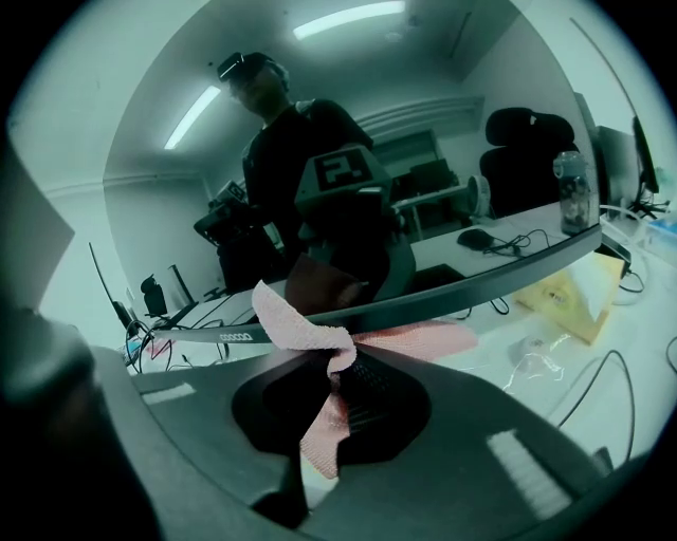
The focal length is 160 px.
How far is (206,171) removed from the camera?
251.8 cm

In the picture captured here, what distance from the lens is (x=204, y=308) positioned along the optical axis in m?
0.657

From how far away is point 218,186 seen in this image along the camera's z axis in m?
2.657

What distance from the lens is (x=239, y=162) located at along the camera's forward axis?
8.000ft

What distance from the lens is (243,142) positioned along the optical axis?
7.444ft

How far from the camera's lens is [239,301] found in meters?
0.559

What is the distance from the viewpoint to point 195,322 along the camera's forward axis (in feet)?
1.670
